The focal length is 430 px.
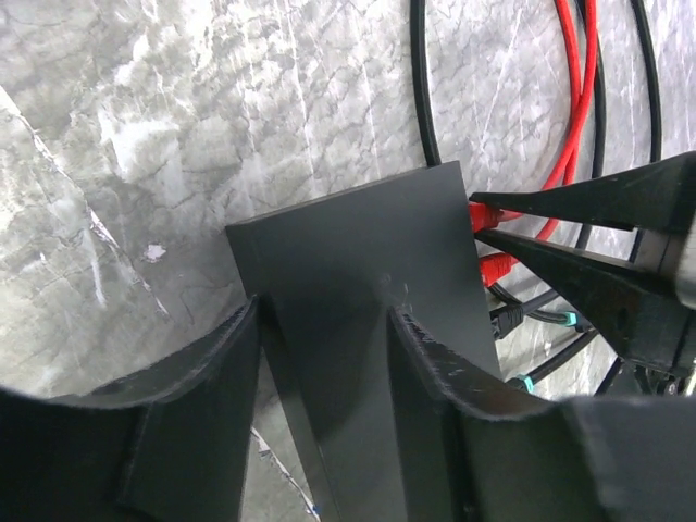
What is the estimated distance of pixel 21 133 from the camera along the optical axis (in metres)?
0.119

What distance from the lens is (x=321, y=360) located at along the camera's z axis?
0.146 meters

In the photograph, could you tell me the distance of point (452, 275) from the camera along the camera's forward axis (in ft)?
0.599

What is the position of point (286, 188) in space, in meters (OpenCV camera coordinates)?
(-0.023, -0.029, 0.166)

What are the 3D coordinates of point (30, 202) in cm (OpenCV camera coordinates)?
(-9.0, -1.7, 12.0)

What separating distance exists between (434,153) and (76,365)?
0.170 metres

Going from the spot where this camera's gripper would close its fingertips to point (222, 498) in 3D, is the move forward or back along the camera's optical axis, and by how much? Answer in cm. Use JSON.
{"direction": "back", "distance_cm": 5.7}

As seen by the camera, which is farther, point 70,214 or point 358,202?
point 358,202

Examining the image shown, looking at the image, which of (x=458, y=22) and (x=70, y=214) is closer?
(x=70, y=214)

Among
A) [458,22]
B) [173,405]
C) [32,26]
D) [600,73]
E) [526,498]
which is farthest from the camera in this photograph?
[600,73]

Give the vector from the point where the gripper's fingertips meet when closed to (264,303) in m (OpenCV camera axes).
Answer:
(-0.021, -0.004, -0.007)

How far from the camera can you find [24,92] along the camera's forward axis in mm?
119

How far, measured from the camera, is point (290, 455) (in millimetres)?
171

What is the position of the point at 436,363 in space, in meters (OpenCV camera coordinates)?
(0.019, 0.022, 0.092)

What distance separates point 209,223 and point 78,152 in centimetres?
4.4

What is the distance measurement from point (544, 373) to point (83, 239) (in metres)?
0.252

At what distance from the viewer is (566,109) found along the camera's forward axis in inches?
11.02

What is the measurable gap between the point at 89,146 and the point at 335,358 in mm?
103

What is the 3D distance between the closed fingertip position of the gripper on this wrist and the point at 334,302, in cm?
0.4

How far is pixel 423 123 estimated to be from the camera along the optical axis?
204mm

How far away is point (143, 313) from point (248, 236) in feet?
0.144

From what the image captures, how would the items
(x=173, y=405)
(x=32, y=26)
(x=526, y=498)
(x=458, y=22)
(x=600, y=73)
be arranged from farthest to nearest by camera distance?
(x=600, y=73)
(x=458, y=22)
(x=32, y=26)
(x=173, y=405)
(x=526, y=498)

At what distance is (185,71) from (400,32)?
0.345 feet

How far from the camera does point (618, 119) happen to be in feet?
1.061

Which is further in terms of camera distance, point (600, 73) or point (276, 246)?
point (600, 73)

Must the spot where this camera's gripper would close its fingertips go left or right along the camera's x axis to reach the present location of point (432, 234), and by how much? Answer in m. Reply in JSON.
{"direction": "right", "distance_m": 0.041}

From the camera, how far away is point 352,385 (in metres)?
0.154
